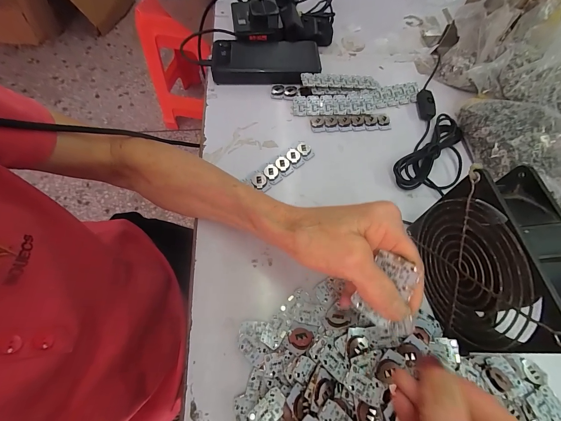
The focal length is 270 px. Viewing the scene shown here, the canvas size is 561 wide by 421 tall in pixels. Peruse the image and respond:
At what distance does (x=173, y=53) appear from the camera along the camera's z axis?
1.425 m

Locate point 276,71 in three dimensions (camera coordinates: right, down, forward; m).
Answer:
(-0.006, -0.194, 0.376)

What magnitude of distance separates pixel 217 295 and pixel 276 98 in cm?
27.5

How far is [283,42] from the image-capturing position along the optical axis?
403 mm

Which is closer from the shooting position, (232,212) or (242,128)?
(232,212)

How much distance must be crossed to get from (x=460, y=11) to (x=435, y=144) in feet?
0.640

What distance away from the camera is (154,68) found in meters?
1.159

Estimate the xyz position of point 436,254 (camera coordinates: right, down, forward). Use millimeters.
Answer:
(139, 40, 240)

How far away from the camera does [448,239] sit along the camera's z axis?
0.223 m

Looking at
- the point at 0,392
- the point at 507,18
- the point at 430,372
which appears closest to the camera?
the point at 430,372

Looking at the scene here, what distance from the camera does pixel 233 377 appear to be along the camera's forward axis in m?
0.223

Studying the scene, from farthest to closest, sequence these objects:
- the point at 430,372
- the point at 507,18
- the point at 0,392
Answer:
the point at 507,18 > the point at 0,392 > the point at 430,372

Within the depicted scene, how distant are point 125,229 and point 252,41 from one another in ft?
1.143

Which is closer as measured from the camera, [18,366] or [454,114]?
[18,366]

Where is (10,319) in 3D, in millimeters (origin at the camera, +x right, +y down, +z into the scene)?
(-194, 79, 193)

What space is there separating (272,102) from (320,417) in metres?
0.355

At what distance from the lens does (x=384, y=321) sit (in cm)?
18.4

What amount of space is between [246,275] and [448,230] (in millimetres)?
184

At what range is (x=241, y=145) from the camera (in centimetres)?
34.0

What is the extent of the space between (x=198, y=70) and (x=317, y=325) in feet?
5.353

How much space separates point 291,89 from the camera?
383 millimetres

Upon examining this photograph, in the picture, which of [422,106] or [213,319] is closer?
[213,319]

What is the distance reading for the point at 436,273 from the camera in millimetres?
244
